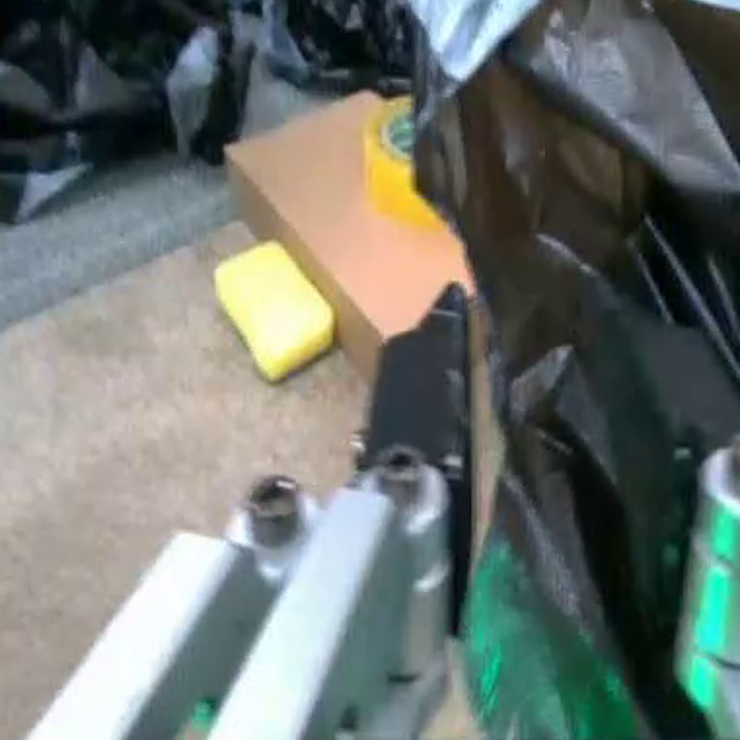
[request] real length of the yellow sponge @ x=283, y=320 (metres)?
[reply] 0.109 metres or so.
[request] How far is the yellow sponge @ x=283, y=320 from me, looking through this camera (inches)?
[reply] The camera is 21.8 inches from the yellow sponge @ x=283, y=320.
